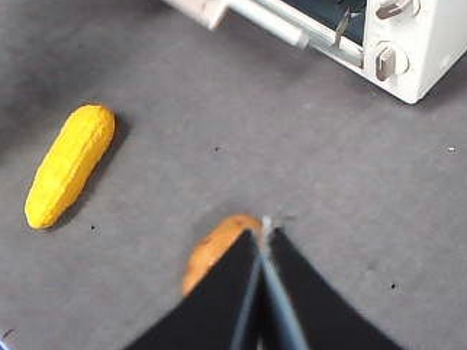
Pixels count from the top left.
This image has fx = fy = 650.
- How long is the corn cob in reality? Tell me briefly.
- It comes to about 13.1 cm.
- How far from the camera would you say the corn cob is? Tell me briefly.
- 60.7 cm, roughly.
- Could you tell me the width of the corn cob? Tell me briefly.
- About 4.7 cm.
